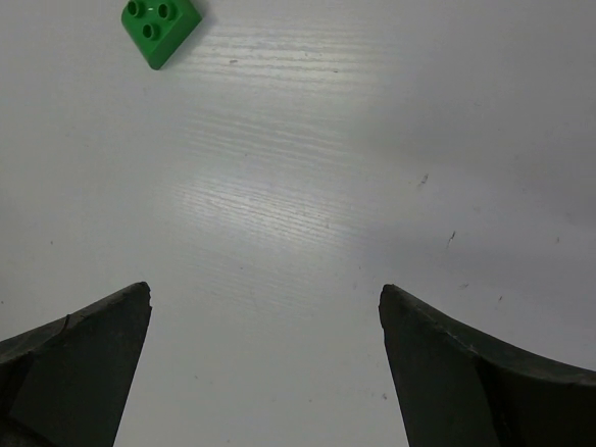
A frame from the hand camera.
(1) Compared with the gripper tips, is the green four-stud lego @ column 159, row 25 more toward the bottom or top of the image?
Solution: top
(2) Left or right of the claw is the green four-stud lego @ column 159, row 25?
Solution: left
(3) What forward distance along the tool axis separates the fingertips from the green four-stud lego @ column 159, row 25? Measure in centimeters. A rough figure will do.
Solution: 17
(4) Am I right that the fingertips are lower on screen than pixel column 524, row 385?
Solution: no
